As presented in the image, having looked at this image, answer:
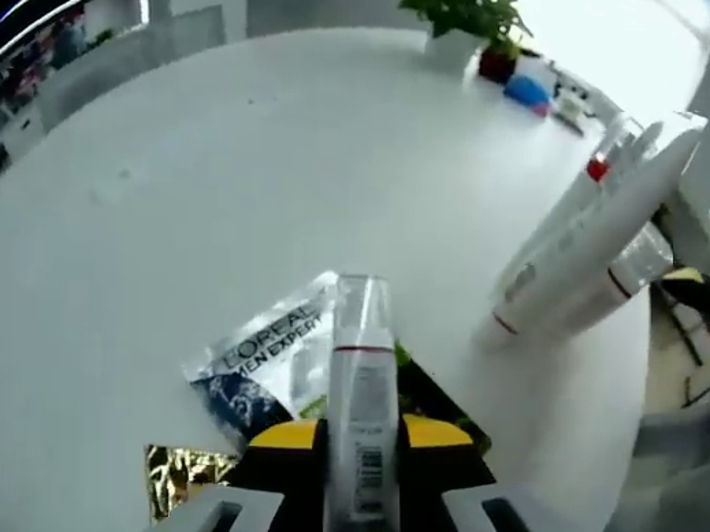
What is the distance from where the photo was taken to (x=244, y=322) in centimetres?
17.1

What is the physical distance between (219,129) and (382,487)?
0.374m

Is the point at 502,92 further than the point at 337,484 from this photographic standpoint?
Yes

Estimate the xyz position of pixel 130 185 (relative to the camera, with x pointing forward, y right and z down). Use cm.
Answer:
(23.4, -23.7, -9.4)

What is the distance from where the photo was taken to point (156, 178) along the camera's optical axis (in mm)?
241

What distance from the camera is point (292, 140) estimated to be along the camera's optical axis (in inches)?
11.52

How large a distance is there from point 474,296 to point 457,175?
152 millimetres

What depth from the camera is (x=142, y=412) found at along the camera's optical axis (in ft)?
0.412

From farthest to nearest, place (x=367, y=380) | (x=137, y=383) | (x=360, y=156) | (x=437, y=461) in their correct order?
(x=360, y=156) → (x=137, y=383) → (x=367, y=380) → (x=437, y=461)

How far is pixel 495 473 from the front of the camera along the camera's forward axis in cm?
13.2

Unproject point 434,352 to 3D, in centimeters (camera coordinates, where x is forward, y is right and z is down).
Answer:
(17.6, 5.1, 5.5)

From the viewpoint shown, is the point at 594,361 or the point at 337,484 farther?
the point at 594,361

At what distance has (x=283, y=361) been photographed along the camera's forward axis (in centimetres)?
15.9

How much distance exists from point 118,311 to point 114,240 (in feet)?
0.256

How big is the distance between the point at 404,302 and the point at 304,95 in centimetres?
34.9

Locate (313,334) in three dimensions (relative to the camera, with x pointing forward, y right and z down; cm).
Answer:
(17.3, -2.5, 4.1)

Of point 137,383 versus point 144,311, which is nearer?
point 137,383

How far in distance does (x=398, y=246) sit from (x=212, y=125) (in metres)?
0.282

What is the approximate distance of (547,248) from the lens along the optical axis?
4.69 inches

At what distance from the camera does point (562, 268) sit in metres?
0.108

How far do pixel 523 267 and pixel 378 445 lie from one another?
0.384ft

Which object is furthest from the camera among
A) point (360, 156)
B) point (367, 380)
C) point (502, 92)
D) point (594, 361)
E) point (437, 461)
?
point (502, 92)

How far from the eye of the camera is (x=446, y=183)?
0.925 ft
